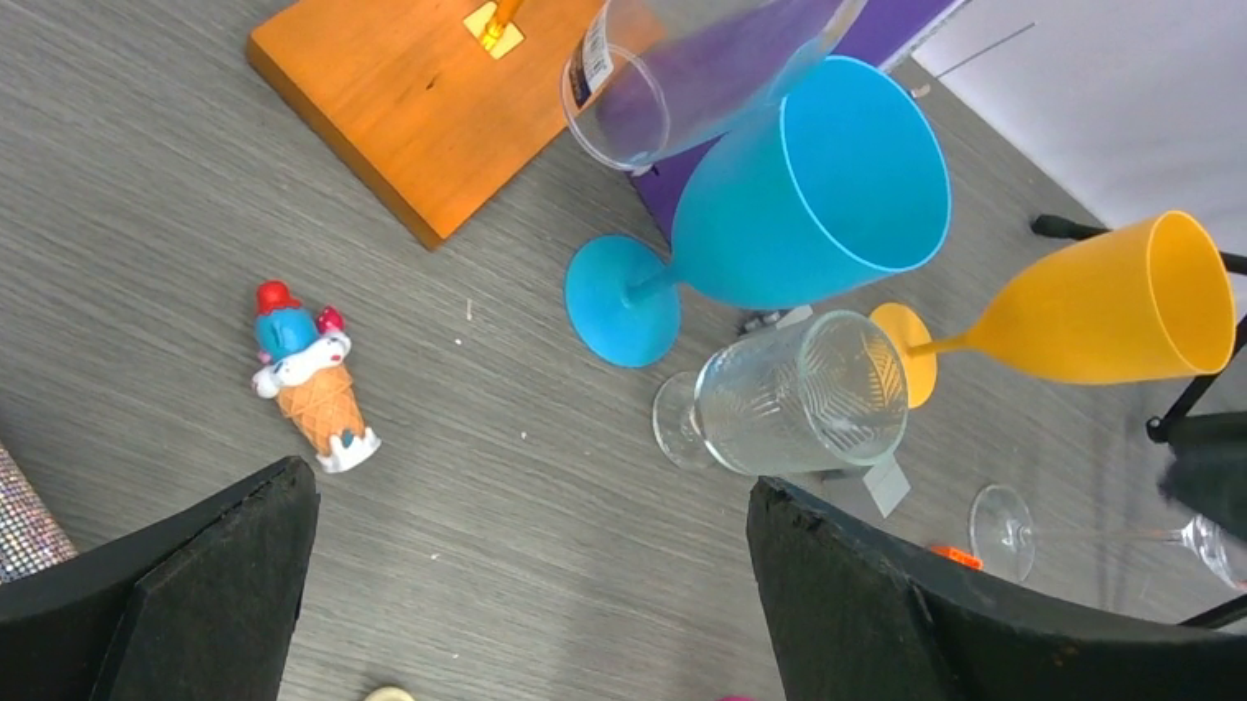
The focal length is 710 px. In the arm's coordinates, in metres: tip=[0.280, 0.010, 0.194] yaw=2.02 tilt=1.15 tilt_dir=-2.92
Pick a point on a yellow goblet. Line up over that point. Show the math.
Yellow goblet: pixel (1114, 313)
Going straight down, the gripper lands at: (351, 521)
Offset right in the picture ≈ 0.330 m
Offset up in the picture ≈ 0.101 m
Picture right, in the arm's axes = (cos(yaw), sin(yaw)) = (cos(2.02), sin(2.02)) = (-0.434, 0.901)
Picture up, in the arm's axes = (-sin(yaw), cos(yaw)) = (-0.901, -0.434)
Move = offset right × picture right + offset up × picture up = 0.330 × (-0.434, 0.901) + 0.101 × (-0.901, -0.434) = (-0.234, 0.253) m
New position = tip + move = (0.280, 0.010) + (-0.234, 0.253) = (0.046, 0.263) m
Distance to move = √((-0.234)² + 0.253²) = 0.345 m
Lined up already (within 0.02 m)? 0.345 ≥ 0.02, so no
